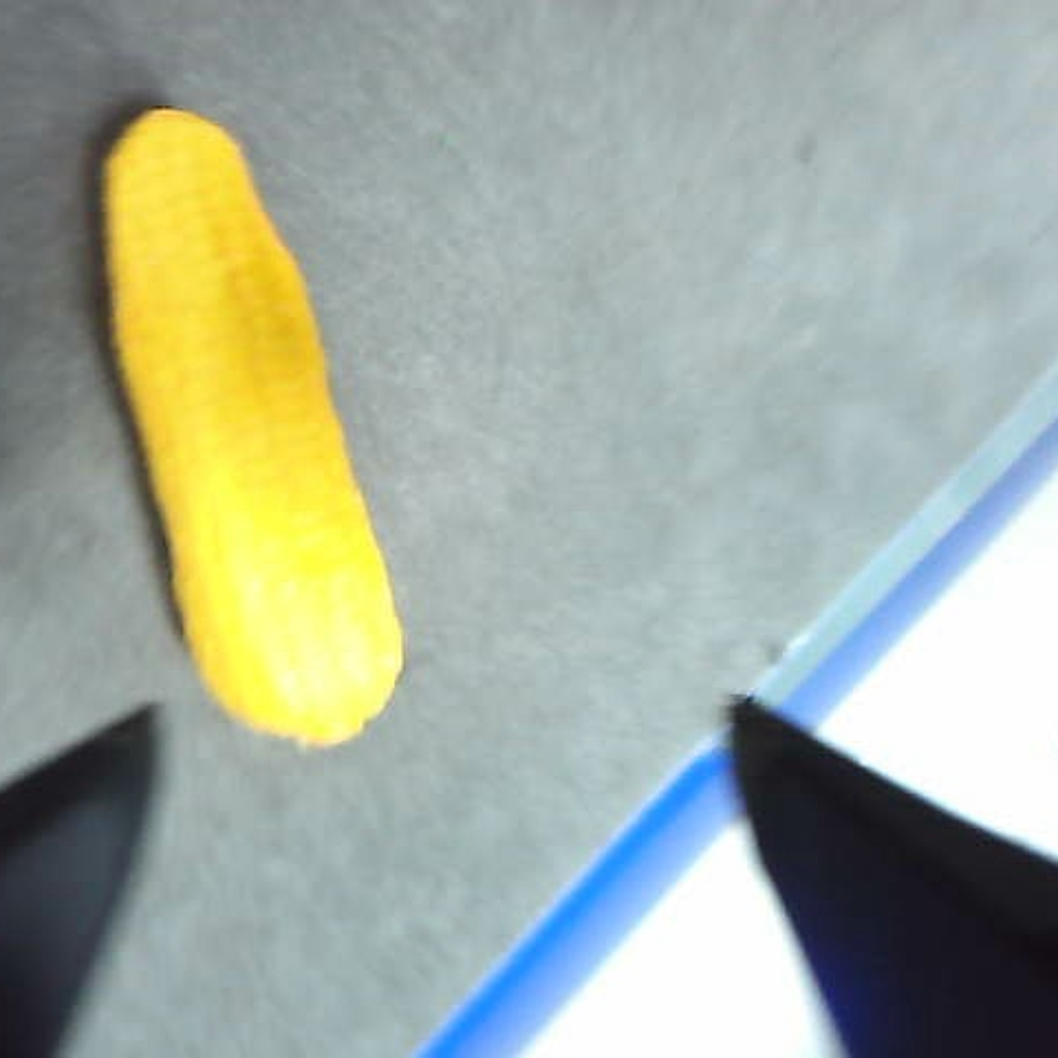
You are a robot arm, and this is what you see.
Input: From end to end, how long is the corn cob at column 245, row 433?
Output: Looks like 13.7 centimeters.
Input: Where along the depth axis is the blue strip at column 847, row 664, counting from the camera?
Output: About 33.6 centimeters from the camera.
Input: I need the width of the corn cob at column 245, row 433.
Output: roughly 4.1 centimeters
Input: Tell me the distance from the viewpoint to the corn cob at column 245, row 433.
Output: The depth is 20.2 centimeters.
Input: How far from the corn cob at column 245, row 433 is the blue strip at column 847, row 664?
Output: Roughly 22.9 centimeters.
